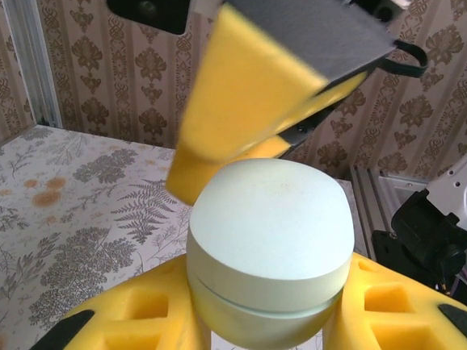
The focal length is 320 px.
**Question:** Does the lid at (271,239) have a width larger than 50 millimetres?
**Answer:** no

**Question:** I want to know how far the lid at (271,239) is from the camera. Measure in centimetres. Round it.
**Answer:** 7

